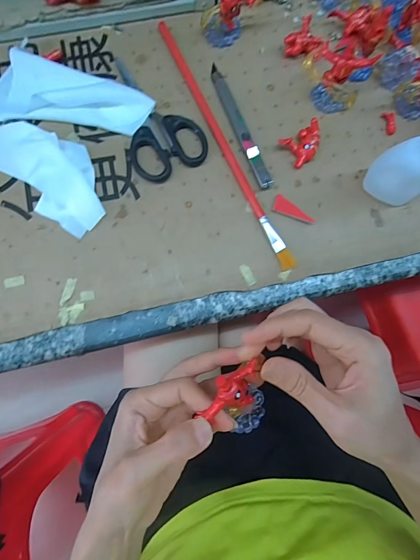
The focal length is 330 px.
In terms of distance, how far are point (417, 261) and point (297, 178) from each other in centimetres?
13.3

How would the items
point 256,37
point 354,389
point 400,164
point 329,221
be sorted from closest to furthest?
point 354,389 < point 400,164 < point 329,221 < point 256,37

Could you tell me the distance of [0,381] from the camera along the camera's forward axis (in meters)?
1.08

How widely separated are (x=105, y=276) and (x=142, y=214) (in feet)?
0.20

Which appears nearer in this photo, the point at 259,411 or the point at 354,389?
the point at 354,389

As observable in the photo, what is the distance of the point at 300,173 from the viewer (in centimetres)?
30.2

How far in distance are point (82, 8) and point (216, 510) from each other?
481mm

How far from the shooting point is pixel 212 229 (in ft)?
0.95

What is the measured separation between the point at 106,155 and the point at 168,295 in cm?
13.9

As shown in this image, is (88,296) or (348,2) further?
(348,2)

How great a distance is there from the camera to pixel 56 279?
0.902 ft

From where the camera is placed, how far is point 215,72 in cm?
31.6

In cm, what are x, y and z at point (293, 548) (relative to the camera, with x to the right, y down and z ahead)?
(6.8, 21.7, 26.7)

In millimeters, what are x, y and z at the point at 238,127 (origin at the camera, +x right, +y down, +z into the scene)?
(27, -141, 306)

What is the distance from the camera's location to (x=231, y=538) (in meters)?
0.28

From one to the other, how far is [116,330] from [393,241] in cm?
25.3

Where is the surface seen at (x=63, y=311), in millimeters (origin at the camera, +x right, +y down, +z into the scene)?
(-120, 26, 272)

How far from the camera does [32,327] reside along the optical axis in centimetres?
26.9

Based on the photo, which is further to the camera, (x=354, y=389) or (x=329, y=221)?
(x=329, y=221)

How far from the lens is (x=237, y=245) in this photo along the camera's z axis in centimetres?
28.8

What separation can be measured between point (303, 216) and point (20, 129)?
0.25 metres

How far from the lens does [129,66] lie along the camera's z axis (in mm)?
314

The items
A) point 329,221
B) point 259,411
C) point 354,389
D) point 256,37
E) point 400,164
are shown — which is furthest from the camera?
point 256,37
